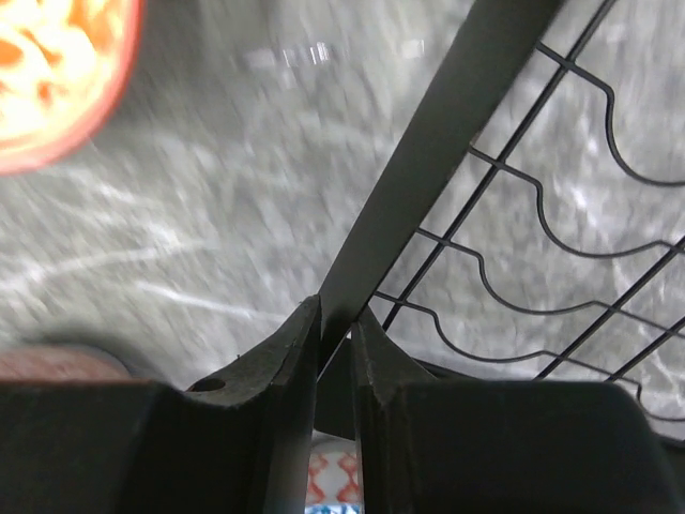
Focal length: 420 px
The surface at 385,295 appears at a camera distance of 214 mm.
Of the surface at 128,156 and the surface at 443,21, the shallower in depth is the surface at 443,21.
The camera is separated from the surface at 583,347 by 239 mm.
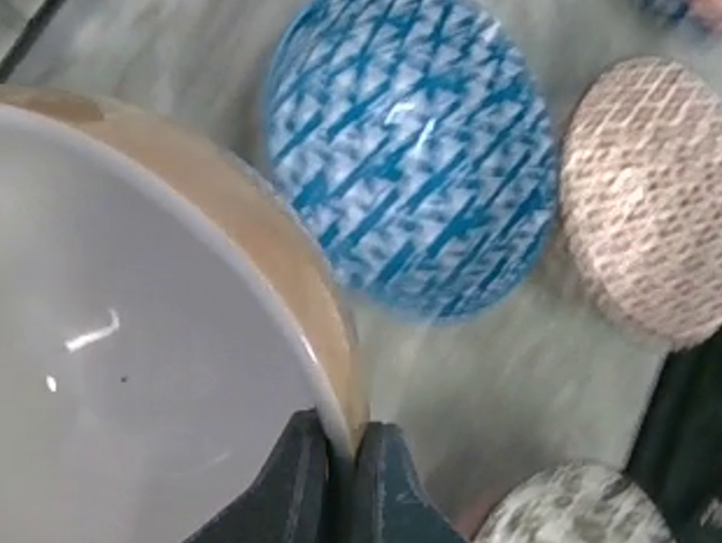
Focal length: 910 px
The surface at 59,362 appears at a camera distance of 185 mm.
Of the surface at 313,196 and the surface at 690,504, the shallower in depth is the surface at 313,196.
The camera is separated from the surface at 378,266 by 298 mm.
